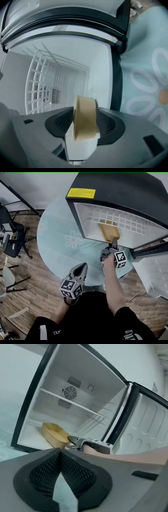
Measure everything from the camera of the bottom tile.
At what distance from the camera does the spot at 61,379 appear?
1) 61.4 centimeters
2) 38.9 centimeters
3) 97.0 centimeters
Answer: 2
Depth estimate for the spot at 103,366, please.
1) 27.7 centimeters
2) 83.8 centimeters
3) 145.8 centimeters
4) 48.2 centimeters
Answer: 1
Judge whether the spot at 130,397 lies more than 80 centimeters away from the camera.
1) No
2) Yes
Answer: 1
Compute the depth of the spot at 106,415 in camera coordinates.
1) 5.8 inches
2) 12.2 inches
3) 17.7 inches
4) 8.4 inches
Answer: 3
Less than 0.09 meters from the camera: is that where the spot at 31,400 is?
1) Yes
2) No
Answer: 2
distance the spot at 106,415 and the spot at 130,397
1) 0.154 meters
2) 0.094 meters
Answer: 1
